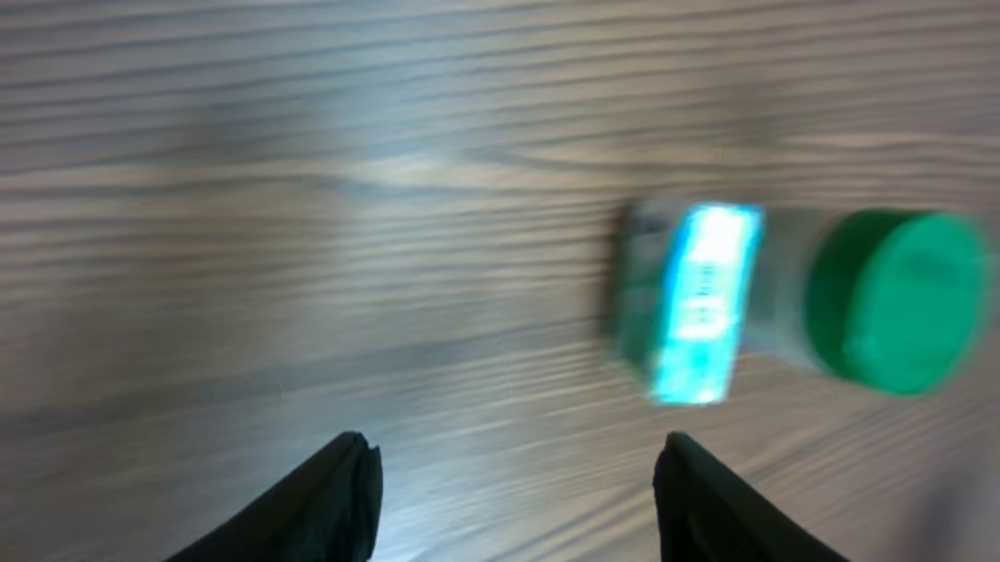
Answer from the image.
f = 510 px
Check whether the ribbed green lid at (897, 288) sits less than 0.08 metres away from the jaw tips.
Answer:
Nope
